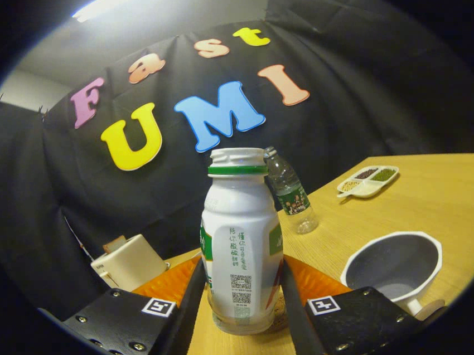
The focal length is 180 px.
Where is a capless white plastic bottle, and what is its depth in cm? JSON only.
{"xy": [241, 239], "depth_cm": 9.5}
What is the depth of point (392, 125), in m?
0.59
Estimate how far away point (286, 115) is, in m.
0.73
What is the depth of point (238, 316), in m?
0.10
